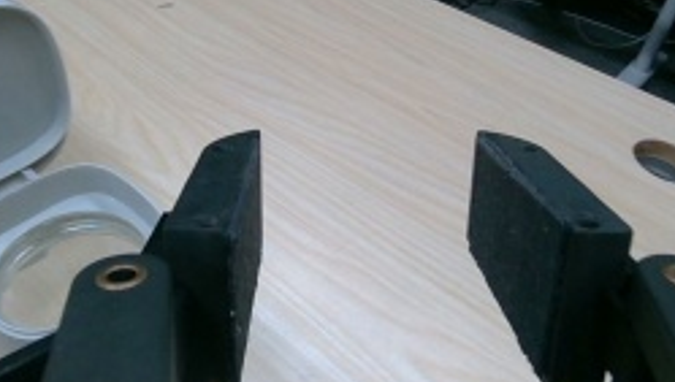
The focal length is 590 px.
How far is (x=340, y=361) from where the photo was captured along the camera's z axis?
12.48 inches

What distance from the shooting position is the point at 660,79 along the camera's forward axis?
1.62 m

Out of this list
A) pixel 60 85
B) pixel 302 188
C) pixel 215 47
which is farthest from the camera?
pixel 215 47

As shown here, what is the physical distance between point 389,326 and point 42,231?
185 millimetres

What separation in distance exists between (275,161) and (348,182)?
0.05 m

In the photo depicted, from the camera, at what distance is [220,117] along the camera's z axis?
44.4 cm

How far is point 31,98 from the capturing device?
0.24m

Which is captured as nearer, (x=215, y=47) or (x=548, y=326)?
(x=548, y=326)

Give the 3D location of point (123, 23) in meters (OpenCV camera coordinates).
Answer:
(-0.197, -0.155, 0.524)

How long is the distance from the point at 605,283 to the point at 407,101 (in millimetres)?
416

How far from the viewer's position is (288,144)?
0.43 m

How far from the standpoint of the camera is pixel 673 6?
150.3cm

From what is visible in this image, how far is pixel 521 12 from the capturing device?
1.91m

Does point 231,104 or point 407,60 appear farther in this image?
point 407,60

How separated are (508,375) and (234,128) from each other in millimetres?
248

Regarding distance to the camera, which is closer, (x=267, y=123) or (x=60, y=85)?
(x=60, y=85)

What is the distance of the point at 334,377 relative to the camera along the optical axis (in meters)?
0.31

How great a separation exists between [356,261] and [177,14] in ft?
1.05

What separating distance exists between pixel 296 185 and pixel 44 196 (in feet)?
0.59

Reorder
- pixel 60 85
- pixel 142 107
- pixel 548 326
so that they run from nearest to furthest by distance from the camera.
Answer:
pixel 548 326 < pixel 60 85 < pixel 142 107

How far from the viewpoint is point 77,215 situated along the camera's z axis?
26.0cm

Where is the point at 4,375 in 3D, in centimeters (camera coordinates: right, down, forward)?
(-3.5, 1.9, 6.2)

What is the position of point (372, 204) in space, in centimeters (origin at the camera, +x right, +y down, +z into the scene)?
(2.3, 0.8, 39.7)
